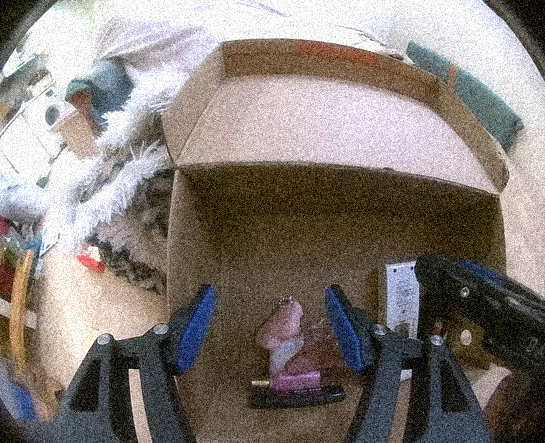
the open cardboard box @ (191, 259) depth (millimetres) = 126
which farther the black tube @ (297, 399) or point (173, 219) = black tube @ (297, 399)
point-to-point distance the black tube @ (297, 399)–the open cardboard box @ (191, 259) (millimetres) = 141
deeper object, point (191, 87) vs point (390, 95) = point (390, 95)
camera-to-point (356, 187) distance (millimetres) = 132
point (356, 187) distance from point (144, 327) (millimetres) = 256
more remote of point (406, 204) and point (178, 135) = point (406, 204)
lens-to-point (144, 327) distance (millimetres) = 194
